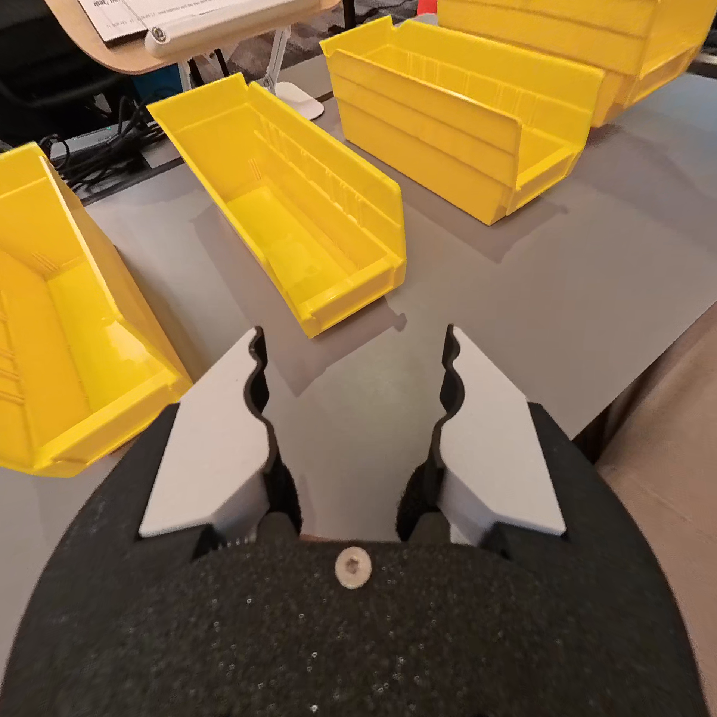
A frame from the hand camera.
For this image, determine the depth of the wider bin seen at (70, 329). Looks like 11.9 in.
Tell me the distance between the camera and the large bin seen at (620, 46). It's about 11.1 in away.
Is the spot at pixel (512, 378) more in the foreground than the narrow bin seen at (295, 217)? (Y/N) Y.
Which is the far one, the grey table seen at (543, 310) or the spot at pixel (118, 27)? the spot at pixel (118, 27)
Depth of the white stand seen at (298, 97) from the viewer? Its depth is about 20.0 in.
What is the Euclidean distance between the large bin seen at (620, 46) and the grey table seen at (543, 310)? Somewhere around 10.5 in.
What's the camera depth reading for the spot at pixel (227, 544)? Somewhere near 2.5 in.
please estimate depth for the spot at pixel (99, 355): I'd estimate 11.1 in.
